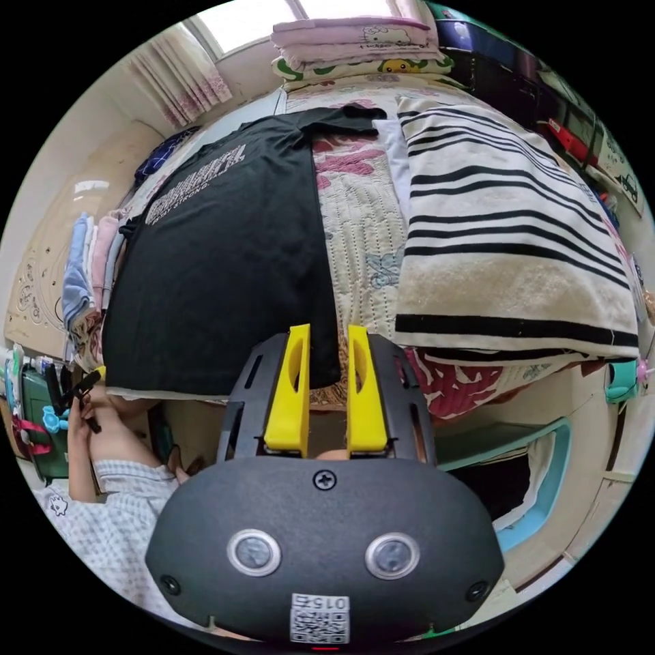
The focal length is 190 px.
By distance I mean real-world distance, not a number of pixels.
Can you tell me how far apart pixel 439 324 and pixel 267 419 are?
13.8cm

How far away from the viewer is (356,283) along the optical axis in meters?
0.203

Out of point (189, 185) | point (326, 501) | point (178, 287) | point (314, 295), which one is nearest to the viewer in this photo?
point (326, 501)

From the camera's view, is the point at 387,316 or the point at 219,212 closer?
the point at 387,316

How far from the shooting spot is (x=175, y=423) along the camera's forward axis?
849 millimetres

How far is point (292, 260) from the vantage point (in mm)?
198

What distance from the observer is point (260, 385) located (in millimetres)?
78

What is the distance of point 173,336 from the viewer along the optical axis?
0.216 metres

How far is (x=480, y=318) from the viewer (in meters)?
0.122

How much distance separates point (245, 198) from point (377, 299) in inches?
9.95

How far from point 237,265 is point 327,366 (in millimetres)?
157

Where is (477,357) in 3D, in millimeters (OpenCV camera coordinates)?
(134, 22, 140)

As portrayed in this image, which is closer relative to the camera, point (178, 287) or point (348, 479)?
point (348, 479)

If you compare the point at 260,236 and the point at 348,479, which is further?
the point at 260,236

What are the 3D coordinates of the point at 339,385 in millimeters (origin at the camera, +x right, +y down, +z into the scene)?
(14, 56, 201)

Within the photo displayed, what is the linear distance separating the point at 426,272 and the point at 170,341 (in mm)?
312

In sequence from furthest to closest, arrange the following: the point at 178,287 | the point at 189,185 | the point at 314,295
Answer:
the point at 189,185 → the point at 178,287 → the point at 314,295

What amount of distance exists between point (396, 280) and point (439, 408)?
6.17 inches

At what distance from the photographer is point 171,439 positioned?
83.9 centimetres

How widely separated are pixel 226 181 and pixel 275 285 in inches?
12.16

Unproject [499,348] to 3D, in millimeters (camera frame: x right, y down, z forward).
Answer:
(136, 12, 115)

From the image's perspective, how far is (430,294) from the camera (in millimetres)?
137

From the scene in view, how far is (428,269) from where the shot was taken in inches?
5.32
